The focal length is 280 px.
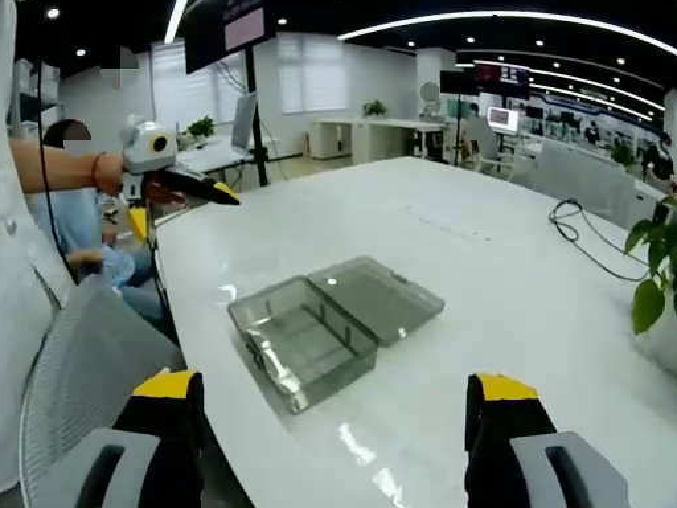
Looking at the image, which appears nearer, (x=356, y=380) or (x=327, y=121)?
(x=356, y=380)

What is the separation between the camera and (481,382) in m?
0.12

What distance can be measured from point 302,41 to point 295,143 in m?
2.19

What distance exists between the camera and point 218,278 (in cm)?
46.5

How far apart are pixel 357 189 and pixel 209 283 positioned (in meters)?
0.56

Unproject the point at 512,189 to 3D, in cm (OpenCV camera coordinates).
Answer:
(65.1, -23.9, 88.4)

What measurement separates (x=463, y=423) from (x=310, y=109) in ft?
18.74

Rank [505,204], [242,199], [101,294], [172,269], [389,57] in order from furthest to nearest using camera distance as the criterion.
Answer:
[389,57] > [242,199] > [505,204] > [172,269] > [101,294]

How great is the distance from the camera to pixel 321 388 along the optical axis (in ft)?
0.81

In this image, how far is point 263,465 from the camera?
7.74 inches

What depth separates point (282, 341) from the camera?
0.34m

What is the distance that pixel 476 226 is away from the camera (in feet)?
1.99

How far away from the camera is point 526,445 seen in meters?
0.07

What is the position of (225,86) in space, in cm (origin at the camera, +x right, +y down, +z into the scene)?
(-203.9, -303.1, 412.2)

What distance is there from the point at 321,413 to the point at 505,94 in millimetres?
2892

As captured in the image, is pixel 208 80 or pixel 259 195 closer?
pixel 259 195

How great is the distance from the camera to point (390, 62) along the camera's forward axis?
17.642 feet

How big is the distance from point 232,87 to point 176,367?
5.31 m

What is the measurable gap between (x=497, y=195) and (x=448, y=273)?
1.830ft

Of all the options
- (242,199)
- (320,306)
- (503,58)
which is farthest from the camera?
(503,58)

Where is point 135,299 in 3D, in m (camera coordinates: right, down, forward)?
(-0.711, 0.161, 0.787)

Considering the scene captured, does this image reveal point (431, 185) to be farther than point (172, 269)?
Yes

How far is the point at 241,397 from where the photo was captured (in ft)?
0.86
